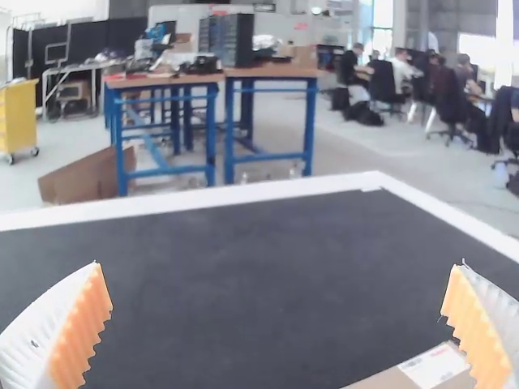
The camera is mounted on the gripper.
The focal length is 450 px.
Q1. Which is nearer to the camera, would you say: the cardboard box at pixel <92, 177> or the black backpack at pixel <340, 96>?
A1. cardboard box

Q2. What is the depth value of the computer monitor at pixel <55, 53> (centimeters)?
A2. 644.4

